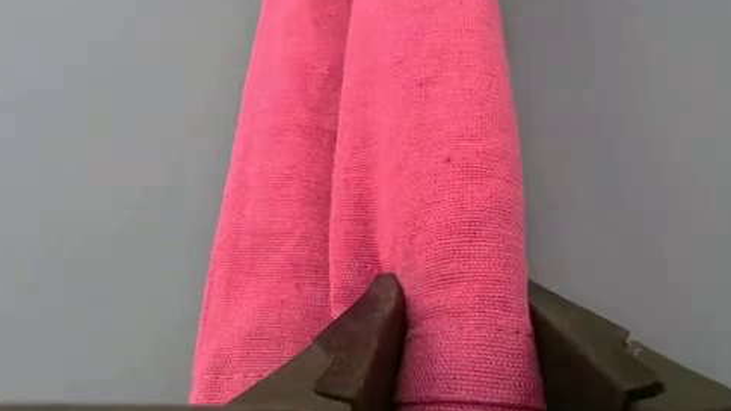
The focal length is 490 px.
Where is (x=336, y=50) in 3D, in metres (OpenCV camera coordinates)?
(-0.008, -0.044, 0.141)

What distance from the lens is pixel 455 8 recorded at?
0.375ft

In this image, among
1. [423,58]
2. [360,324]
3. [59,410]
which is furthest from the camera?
[423,58]

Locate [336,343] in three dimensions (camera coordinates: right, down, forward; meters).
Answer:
(-0.004, 0.021, 0.073)

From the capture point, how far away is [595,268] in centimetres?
11.8

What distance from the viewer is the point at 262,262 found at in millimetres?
122

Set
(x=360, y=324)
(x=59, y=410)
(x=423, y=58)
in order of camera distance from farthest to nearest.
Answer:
(x=423, y=58)
(x=360, y=324)
(x=59, y=410)

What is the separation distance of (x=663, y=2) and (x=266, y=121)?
12.4 cm

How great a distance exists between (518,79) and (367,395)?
0.352 ft

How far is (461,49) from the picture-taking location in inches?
4.32

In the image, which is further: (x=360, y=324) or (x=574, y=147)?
(x=574, y=147)

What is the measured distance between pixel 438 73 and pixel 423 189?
2.8 cm

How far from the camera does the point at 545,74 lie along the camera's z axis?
0.460 feet

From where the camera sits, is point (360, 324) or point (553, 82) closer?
point (360, 324)

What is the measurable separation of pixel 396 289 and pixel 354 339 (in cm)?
2.3

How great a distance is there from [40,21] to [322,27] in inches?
4.44

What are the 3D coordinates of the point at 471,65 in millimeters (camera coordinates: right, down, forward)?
(24, -31, 108)

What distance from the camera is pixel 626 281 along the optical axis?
0.379 ft

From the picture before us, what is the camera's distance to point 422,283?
92mm

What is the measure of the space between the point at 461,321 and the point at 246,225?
0.212 feet

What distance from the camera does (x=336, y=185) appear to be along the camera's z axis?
0.119 meters

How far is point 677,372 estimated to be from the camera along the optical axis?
60mm
